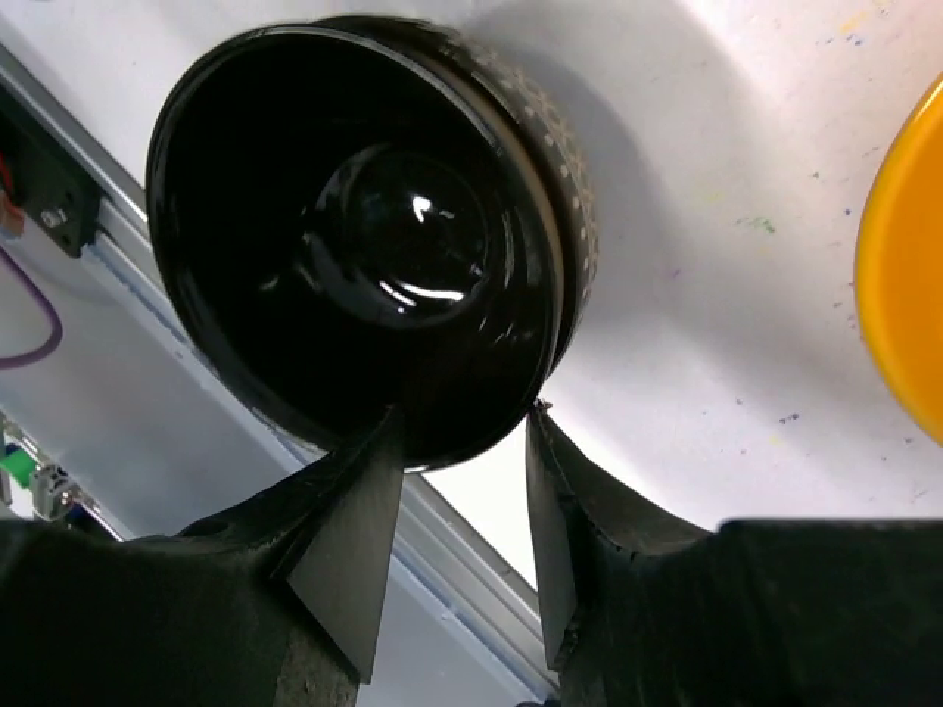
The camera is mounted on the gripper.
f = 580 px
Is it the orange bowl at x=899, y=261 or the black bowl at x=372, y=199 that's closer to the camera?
orange bowl
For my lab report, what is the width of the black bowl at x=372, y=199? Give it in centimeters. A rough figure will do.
11
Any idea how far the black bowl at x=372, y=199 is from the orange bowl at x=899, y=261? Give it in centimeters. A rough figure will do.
14
